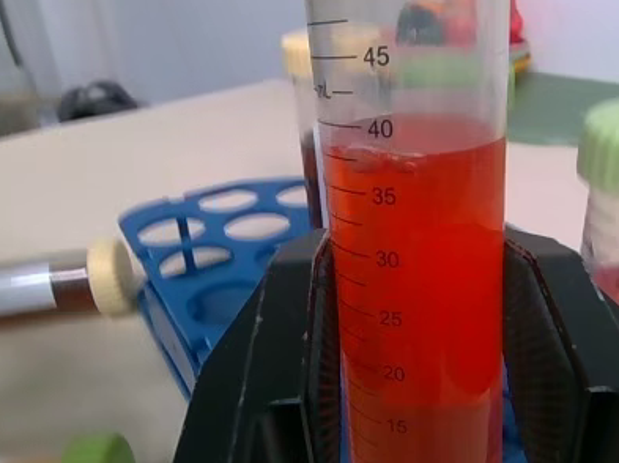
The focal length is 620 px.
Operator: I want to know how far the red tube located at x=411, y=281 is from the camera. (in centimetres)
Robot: approximately 8.7 centimetres
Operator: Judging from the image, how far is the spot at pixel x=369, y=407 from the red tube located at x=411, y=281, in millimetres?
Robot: approximately 25 millimetres
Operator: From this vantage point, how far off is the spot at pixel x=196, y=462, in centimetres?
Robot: approximately 6.3 centimetres
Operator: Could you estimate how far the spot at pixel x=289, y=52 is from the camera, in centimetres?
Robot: approximately 22.6 centimetres
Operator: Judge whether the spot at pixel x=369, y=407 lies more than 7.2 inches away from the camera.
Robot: no
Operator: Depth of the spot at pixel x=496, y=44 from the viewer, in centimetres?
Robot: approximately 8.1 centimetres
